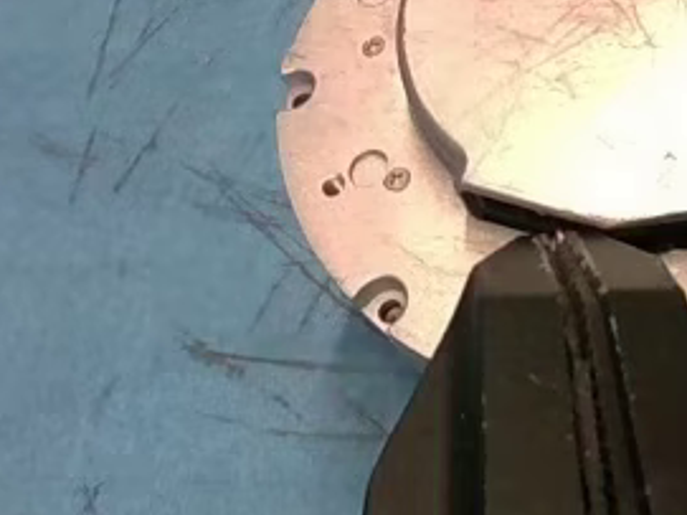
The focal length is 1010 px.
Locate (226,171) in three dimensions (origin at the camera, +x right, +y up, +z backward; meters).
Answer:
(-0.020, 0.015, -0.179)

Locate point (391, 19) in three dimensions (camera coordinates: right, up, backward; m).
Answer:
(0.007, 0.032, -0.134)

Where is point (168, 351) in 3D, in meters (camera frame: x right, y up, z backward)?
(-0.026, -0.014, -0.159)

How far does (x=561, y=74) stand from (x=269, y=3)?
10.7 cm

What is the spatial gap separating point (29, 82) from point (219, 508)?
0.11m

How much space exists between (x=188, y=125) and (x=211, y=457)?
7.0 centimetres

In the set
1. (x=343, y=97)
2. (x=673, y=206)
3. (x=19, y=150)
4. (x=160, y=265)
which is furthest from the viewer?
(x=19, y=150)

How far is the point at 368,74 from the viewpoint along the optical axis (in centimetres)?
13.1

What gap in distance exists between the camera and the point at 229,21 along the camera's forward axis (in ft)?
0.68

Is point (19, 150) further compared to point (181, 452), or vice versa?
point (19, 150)

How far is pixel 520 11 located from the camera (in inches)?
4.63

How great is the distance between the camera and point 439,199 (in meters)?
0.12

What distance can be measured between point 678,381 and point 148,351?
10.4 cm

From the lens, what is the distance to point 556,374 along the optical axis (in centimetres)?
7.3

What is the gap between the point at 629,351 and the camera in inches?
2.97

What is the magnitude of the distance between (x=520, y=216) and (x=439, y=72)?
0.02 meters

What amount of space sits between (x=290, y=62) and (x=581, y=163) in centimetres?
4.9

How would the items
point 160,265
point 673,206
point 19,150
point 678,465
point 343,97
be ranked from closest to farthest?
point 678,465
point 673,206
point 343,97
point 160,265
point 19,150

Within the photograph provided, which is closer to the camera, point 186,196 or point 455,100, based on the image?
point 455,100

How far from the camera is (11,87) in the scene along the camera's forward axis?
217 millimetres

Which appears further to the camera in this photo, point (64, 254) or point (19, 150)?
point (19, 150)

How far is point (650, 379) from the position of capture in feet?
0.23

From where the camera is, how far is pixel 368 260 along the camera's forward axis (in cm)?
12.0
